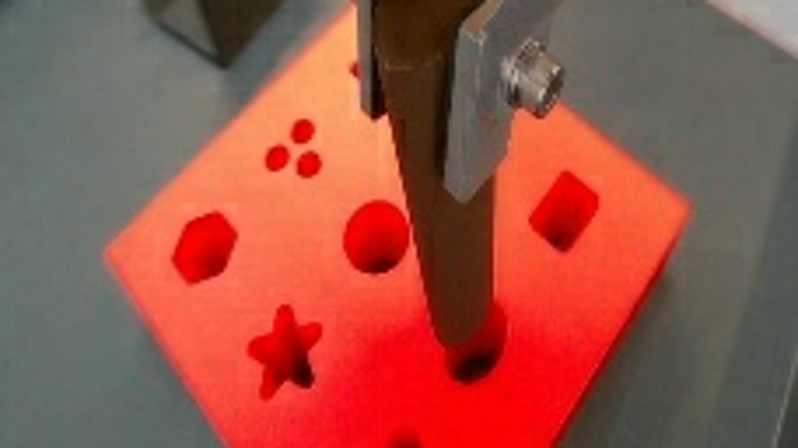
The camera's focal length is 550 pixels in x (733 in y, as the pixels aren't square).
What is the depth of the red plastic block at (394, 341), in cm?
28.2
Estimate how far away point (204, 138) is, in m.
0.403
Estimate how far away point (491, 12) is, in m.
0.108
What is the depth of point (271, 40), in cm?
44.0
